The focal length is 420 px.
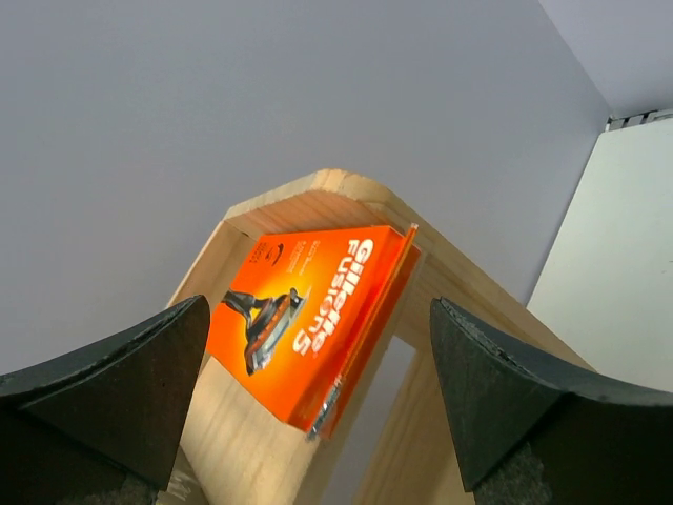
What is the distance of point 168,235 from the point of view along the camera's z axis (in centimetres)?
41.4

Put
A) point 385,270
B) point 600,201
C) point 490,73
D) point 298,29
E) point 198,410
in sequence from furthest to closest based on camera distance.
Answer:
point 600,201 > point 490,73 > point 298,29 > point 198,410 > point 385,270

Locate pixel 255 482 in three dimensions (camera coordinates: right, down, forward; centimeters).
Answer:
(-4.0, 11.3, 20.6)

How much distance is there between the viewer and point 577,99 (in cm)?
69.7

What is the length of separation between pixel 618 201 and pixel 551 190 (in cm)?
9.6

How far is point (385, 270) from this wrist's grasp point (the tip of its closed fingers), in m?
0.049

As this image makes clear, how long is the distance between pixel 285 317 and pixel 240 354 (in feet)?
0.132

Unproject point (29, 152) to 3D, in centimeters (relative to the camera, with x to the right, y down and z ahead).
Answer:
(-27.0, -9.3, 36.2)

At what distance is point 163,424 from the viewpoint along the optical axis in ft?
0.365

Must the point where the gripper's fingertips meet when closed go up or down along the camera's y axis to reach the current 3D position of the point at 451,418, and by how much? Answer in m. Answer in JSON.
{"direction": "down", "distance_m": 0.032}

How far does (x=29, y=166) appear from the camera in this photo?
1.190 feet

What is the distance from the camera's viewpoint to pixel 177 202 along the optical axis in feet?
1.367

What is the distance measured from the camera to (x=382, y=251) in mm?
189

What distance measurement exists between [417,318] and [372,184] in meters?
0.174

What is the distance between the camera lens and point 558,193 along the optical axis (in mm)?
684

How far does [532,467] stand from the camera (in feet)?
0.245

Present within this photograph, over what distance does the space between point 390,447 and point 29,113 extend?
469 millimetres

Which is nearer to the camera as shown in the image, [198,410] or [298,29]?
[198,410]

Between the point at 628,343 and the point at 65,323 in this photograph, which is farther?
the point at 628,343

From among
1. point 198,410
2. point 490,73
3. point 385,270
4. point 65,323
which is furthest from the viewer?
point 490,73

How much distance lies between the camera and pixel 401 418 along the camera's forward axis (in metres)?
0.444

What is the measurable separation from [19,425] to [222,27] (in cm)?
45.8

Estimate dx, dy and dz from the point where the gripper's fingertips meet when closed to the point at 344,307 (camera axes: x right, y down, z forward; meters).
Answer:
(0.010, 0.006, 0.037)

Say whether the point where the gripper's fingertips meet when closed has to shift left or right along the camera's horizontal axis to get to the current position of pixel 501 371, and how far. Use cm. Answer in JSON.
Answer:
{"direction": "right", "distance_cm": 4.1}

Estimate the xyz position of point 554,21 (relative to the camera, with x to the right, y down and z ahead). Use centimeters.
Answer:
(35.4, -37.8, 65.6)

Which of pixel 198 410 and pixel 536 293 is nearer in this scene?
pixel 198 410

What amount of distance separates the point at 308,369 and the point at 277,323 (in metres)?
0.059
